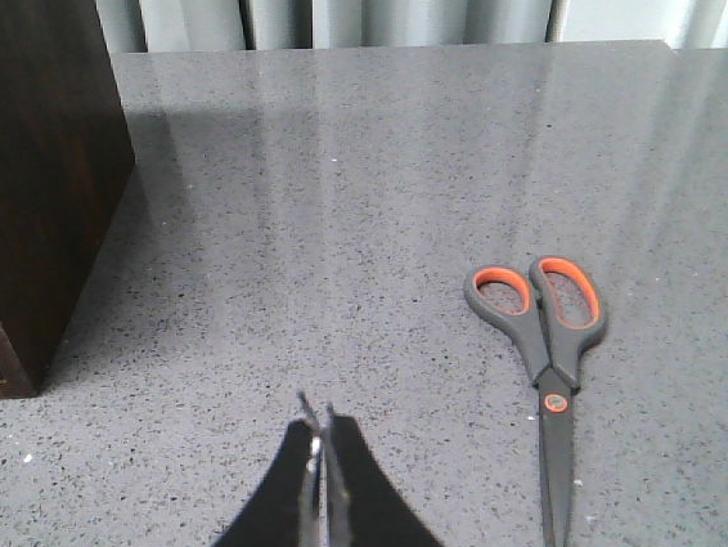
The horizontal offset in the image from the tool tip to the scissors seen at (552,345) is 0.13 meters to the right.
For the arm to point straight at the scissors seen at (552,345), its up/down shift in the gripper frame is 0.08 meters down.
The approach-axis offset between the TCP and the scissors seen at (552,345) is 0.21 meters.
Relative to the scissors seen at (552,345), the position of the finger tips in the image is lower.
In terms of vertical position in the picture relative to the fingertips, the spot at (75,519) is further down.
